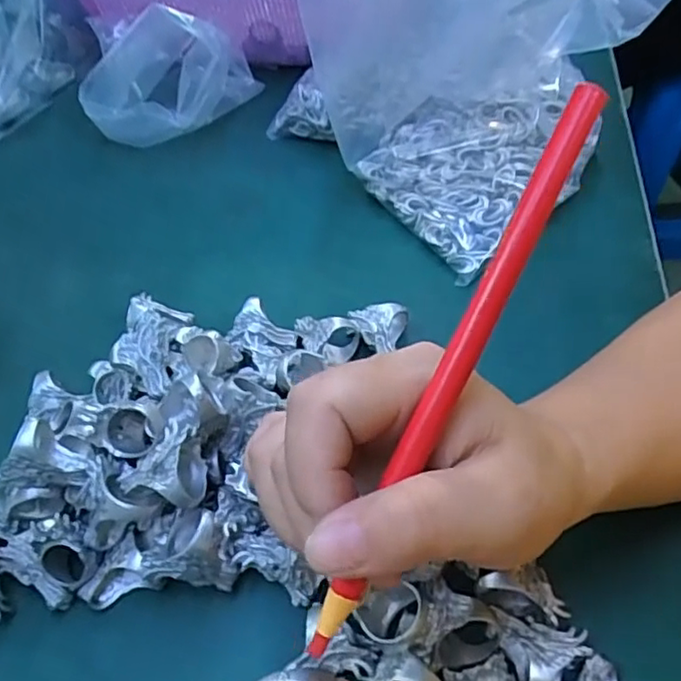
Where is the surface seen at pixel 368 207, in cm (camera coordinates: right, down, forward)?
(1.9, -9.0, 42.0)

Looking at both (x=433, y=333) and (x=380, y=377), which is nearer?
(x=380, y=377)

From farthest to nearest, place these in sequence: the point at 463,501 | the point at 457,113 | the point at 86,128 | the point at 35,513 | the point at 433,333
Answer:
1. the point at 86,128
2. the point at 457,113
3. the point at 433,333
4. the point at 35,513
5. the point at 463,501

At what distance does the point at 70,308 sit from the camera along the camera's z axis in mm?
398

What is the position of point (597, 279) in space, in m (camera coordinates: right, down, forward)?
(0.152, -0.036, 0.371)

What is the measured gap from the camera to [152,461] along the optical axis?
258 millimetres

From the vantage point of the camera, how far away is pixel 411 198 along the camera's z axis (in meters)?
0.40

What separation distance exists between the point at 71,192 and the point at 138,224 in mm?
68

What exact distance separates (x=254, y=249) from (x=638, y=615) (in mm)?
299

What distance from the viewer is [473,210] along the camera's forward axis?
386 mm

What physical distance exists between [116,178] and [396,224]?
21.5 cm

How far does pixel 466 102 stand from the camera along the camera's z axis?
421 mm

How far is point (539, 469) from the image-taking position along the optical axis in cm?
18.1

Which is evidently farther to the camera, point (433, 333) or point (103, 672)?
point (433, 333)

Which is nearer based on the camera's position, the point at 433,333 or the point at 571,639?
the point at 571,639

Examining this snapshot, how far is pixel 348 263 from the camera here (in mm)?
400

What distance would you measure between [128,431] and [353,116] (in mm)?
277

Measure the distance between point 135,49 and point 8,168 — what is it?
0.14m

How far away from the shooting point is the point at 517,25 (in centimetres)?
36.9

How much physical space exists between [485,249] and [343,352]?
0.11 m

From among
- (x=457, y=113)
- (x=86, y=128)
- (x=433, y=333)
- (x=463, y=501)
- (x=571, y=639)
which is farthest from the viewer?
(x=86, y=128)

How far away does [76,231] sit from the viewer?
0.44m

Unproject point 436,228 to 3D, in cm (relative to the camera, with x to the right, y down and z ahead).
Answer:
(6.0, -7.0, 39.0)
